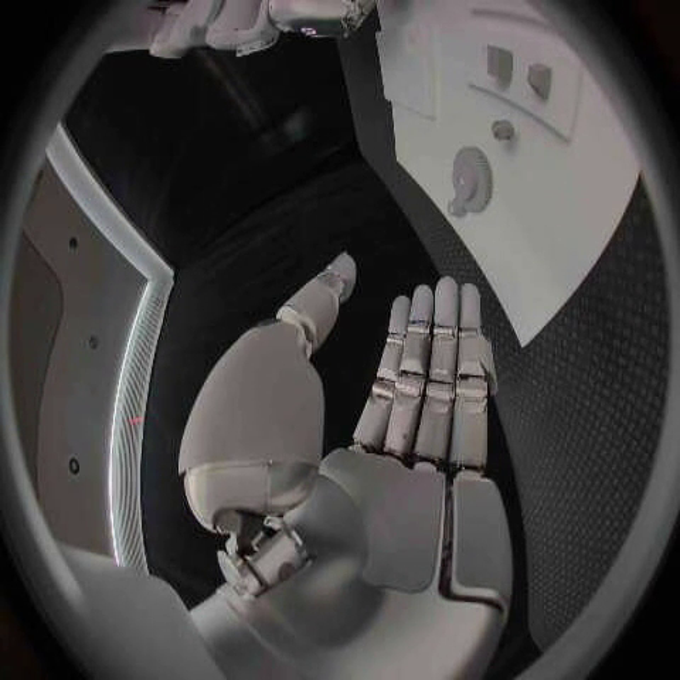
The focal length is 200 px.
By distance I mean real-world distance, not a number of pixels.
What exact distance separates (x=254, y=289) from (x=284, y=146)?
2.261 ft

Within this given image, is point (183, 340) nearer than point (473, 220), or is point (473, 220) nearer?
point (473, 220)

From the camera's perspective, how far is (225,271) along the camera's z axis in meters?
0.988

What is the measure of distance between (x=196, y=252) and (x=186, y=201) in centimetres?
35.8

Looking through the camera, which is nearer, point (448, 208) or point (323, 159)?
point (448, 208)

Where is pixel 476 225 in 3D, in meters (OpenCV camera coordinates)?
(0.155, -0.107, 0.180)

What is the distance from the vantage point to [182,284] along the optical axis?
1113 millimetres

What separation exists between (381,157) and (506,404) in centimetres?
49.1

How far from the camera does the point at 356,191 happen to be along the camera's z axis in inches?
37.76

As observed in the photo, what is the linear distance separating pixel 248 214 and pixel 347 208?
0.706m

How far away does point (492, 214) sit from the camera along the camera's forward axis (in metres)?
0.148

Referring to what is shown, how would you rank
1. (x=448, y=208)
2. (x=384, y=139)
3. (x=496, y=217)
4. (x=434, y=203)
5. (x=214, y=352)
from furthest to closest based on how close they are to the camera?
(x=214, y=352) > (x=384, y=139) > (x=434, y=203) > (x=448, y=208) > (x=496, y=217)

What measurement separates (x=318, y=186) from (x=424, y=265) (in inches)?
31.06

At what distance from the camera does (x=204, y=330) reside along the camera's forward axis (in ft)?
2.876

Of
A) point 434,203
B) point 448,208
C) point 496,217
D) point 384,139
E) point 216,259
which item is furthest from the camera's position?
point 216,259

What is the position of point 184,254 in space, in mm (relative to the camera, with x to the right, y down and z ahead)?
(-1200, -530, 1138)

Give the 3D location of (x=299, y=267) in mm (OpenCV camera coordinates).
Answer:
(-197, -270, 852)

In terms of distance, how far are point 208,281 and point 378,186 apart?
1092mm

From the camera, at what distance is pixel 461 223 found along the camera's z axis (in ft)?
0.680

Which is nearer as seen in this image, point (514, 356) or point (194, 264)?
point (514, 356)

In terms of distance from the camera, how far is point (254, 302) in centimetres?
84.6

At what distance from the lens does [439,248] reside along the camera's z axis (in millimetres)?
300

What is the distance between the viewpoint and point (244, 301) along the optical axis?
0.866m
